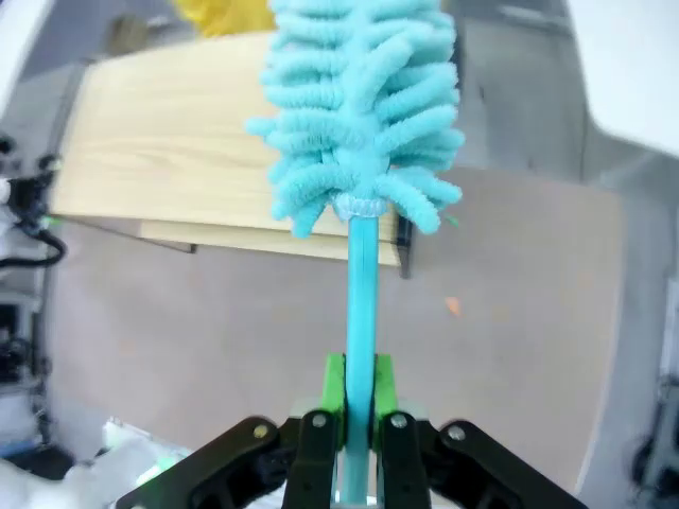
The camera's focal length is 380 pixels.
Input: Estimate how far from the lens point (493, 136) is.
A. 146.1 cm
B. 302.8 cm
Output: A.
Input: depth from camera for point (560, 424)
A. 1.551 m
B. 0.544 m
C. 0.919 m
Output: B.
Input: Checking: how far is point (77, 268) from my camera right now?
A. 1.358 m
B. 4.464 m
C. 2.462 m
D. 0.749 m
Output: D.
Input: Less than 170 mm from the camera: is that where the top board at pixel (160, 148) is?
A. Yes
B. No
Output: B.
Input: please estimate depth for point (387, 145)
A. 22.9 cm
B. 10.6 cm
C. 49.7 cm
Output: B.
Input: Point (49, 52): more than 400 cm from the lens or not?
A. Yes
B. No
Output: B.
